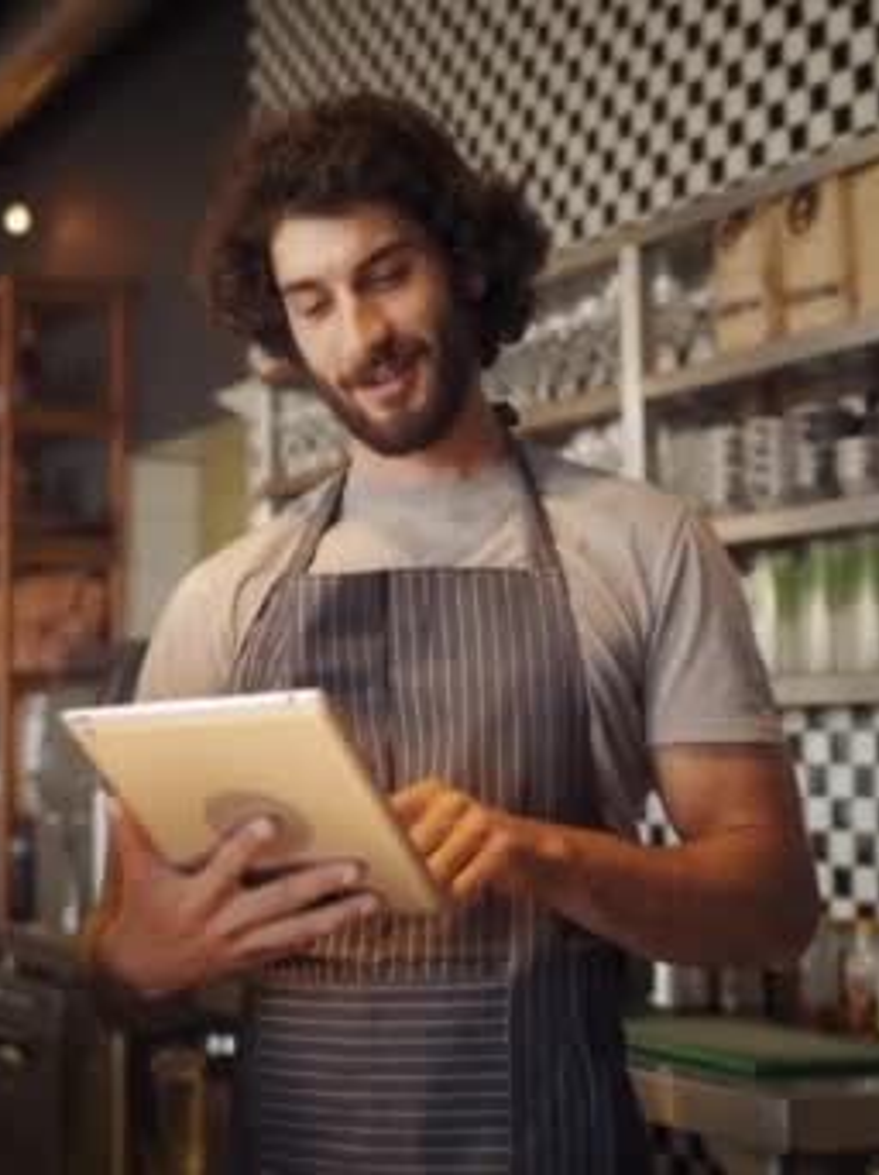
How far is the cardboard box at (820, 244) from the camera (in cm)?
320.3
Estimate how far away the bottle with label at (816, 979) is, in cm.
345.7
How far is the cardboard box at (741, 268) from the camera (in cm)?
334.7
